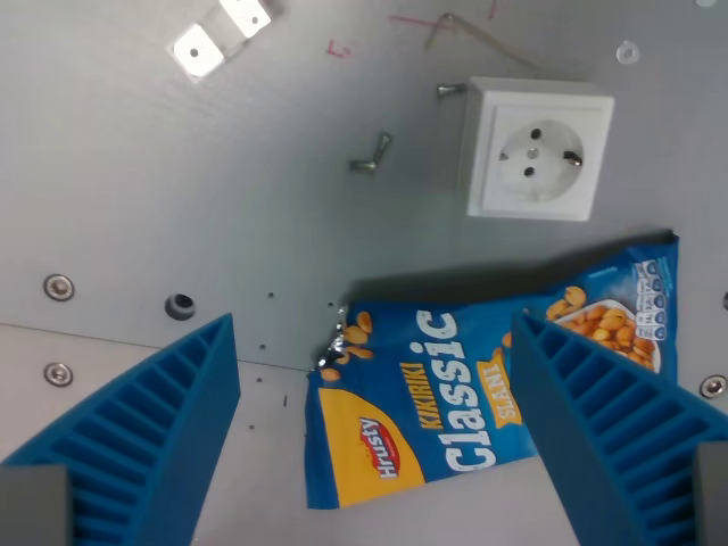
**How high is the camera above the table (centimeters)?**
37.6 centimetres

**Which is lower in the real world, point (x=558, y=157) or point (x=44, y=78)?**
point (x=44, y=78)

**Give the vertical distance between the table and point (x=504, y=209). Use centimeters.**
5.0 centimetres

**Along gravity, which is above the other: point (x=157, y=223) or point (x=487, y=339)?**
point (x=487, y=339)

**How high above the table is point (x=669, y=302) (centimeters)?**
2.9 centimetres

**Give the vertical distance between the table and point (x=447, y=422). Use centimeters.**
4.0 centimetres

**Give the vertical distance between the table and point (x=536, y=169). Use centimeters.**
3.5 centimetres

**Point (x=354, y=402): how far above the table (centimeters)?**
3.5 centimetres

